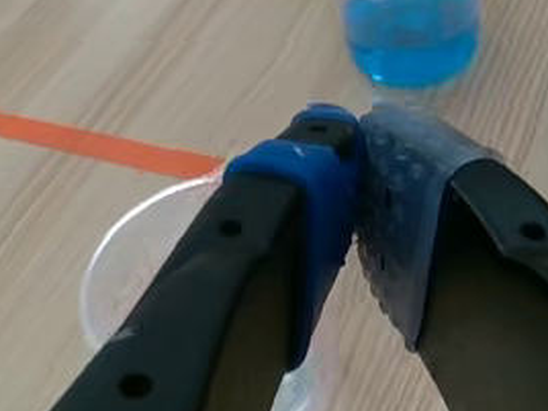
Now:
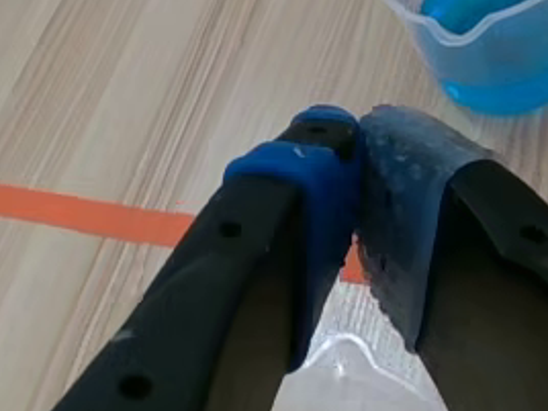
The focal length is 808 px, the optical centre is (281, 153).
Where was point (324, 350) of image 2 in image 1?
hidden
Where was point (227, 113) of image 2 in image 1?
[179, 72]
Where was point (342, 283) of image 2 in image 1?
hidden
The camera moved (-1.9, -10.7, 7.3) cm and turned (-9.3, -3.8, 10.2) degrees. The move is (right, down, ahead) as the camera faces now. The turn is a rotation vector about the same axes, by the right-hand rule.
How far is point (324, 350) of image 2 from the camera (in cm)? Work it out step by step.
Same point in image 1: hidden, so can't triangulate
Estimated depth ~ 35.1 cm
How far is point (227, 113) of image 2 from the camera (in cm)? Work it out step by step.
Same point in image 1: (179, 72)
Lens distortion: small
Corrected for the turn = (179, 72) rotated by (9.3, 3.8, -10.2) degrees = (206, -47)
Shift in y = -47 - 113 = -160 px
Pixels from centre = -47 - 153 = -200 px
Depth = (focal length * move down - pixels from centre * move ahead) / shift = (808 * (-10.7) - (-200) * 7.3) / (-160) = (-8645.6 - (-1460)) / (-160) = -7185.6 / (-160) = 44.9 cm
